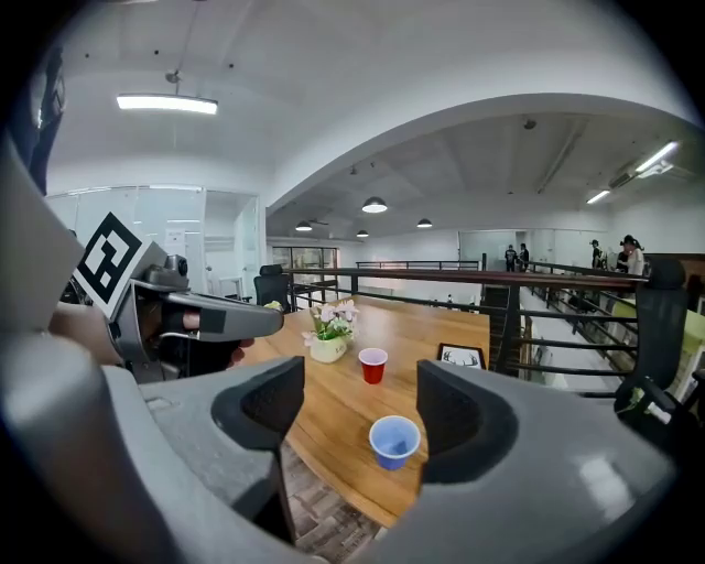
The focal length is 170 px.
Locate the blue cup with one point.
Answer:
(396, 441)

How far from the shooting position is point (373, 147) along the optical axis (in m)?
1.352

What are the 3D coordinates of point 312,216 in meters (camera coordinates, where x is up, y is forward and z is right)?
(2.256, 5.764, -1.567)

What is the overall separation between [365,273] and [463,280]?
2.636ft

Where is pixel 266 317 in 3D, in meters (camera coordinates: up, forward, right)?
(-0.036, 0.139, -0.081)

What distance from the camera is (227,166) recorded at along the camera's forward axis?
2.128 meters

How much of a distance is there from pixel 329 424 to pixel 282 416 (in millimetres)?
318

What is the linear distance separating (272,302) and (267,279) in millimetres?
362

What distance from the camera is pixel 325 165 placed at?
1.682m

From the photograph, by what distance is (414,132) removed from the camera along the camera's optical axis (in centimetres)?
110.7

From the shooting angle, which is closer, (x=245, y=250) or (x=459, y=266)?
(x=245, y=250)

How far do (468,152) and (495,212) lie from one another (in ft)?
8.087

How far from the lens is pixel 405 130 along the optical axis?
1096 millimetres

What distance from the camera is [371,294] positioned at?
4.836 ft

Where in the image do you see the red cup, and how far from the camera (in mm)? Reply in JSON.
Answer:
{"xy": [375, 365], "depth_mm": 381}

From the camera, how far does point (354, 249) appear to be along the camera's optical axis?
22.582ft

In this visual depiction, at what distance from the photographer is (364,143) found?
131.1cm

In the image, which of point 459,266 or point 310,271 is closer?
point 310,271

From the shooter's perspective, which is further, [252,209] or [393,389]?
[252,209]
